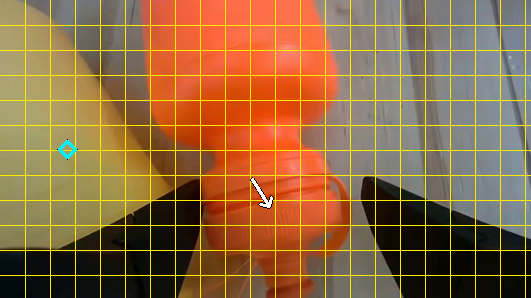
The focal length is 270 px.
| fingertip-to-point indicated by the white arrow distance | 3 cm |
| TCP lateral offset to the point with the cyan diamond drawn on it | 8 cm to the left |
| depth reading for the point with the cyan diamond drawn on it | 10 cm |
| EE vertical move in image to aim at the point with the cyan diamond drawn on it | up |
